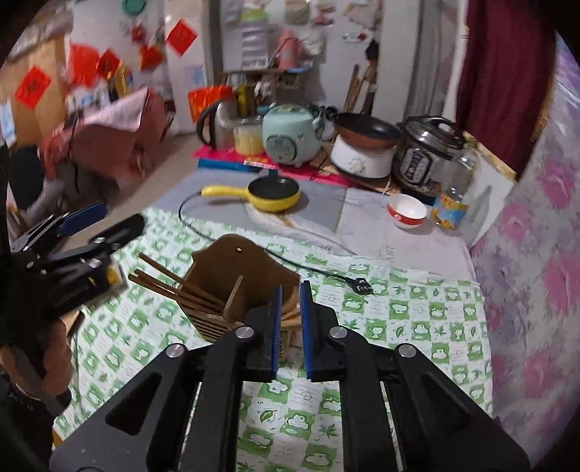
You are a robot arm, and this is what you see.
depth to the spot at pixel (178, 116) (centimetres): 216
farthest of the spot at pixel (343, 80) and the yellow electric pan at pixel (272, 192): spot at pixel (343, 80)
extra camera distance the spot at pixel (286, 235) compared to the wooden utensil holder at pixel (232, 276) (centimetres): 27
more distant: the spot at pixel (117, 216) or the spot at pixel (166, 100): spot at pixel (166, 100)
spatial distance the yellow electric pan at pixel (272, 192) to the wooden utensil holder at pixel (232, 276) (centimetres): 37
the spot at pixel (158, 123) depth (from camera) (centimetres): 153
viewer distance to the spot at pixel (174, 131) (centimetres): 226
